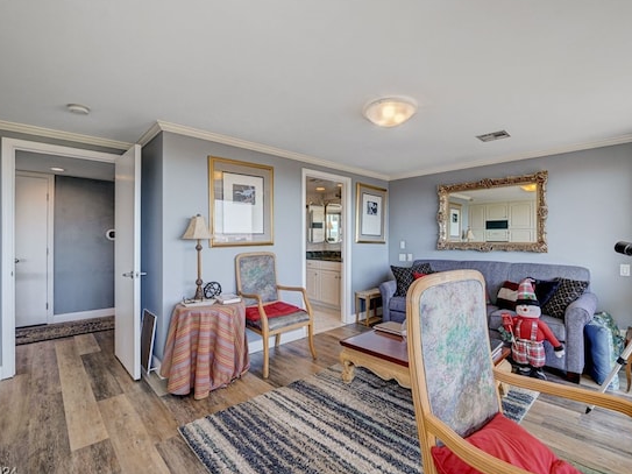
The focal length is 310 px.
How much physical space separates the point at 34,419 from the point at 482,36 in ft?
11.5

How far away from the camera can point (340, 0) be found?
128 cm

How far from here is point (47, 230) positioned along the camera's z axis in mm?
4310

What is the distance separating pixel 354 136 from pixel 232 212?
1.44 metres

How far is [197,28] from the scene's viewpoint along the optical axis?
1.48m

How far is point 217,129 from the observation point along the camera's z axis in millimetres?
2845

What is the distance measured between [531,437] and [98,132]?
3.72 m

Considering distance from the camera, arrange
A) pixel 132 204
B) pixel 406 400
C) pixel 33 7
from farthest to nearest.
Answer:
1. pixel 132 204
2. pixel 406 400
3. pixel 33 7

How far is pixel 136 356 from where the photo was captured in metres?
2.66

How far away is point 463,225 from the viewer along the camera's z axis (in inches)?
160

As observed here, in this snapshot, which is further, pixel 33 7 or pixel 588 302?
pixel 588 302

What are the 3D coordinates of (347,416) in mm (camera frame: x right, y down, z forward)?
(218, 1219, 2077)

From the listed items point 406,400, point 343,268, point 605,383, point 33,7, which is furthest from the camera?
point 343,268

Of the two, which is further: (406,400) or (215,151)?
(215,151)

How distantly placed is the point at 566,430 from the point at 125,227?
12.2 ft

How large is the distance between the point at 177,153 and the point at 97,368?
2.11m

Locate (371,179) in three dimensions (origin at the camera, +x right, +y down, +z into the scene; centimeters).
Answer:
(86, -87, 469)

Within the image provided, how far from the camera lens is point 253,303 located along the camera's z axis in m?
3.21

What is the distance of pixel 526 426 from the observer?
1934 mm

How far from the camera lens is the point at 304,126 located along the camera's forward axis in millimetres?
2736

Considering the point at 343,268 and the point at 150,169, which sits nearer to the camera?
the point at 150,169

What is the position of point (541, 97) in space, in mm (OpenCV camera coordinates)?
(1574, -971, 2099)

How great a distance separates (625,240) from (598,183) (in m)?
0.62
